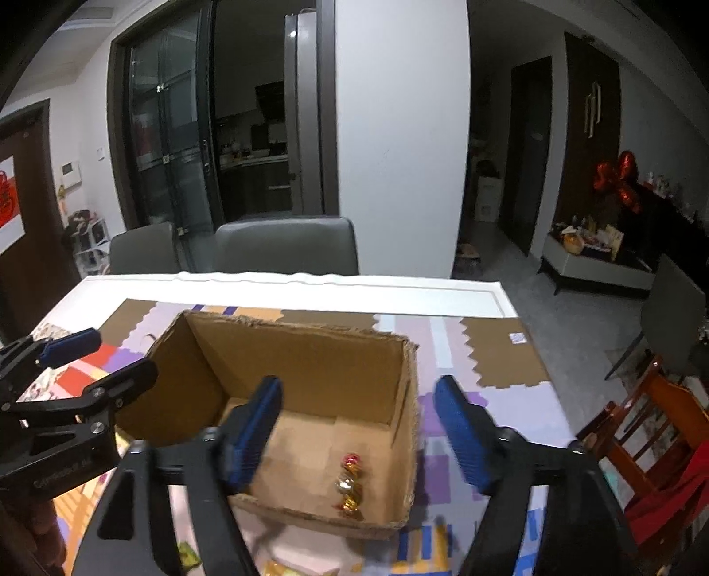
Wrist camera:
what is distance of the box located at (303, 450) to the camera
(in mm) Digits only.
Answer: 279
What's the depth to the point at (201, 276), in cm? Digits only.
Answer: 63.3
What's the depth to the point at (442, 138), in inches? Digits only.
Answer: 40.5
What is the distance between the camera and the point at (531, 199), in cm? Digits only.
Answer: 224.0
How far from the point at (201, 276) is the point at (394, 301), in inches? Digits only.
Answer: 19.6
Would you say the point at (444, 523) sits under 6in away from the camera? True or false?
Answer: False
